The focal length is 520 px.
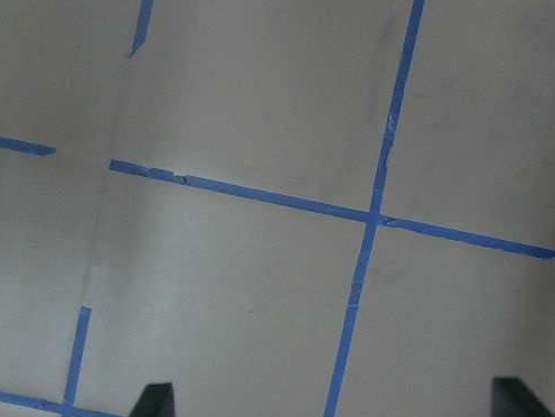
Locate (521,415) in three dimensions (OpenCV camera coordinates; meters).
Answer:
(0.059, 0.050, 0.124)

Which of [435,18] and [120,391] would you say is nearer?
[435,18]

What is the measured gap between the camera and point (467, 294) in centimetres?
48.3

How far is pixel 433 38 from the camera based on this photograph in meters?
0.467

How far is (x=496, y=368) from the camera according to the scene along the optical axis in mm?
488

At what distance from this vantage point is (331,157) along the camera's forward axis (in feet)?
1.568

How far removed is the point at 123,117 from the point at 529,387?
1.509ft

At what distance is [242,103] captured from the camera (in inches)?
18.78

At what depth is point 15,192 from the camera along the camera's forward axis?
489mm

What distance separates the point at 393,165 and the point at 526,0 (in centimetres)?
19.3

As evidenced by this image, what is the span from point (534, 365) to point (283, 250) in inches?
10.36

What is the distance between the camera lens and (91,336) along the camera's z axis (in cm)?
49.7

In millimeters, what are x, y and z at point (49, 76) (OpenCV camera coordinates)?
(-209, -121, 480)

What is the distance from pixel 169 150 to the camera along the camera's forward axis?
0.482 m

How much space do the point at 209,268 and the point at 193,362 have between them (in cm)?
9.2

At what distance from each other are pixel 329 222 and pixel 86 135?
0.783 ft

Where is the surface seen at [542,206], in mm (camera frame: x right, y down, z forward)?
(247, -2, 475)

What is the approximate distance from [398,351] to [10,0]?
484mm

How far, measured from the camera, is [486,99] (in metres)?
0.470
